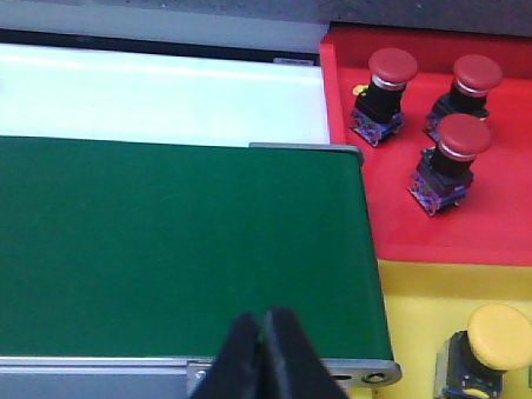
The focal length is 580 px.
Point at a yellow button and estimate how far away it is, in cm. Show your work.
Pixel: (503, 336)
Opposite edges: (502, 304), (502, 370)
Span in pixels = 370 - 304 = 66 px
Physical span ~ 3.6 cm
Depth = focal length * physical span / span in pixels = 580 * 3.6 / 66 = 31.6 cm
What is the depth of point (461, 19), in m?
0.51
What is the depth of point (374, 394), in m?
0.36
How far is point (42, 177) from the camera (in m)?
0.36
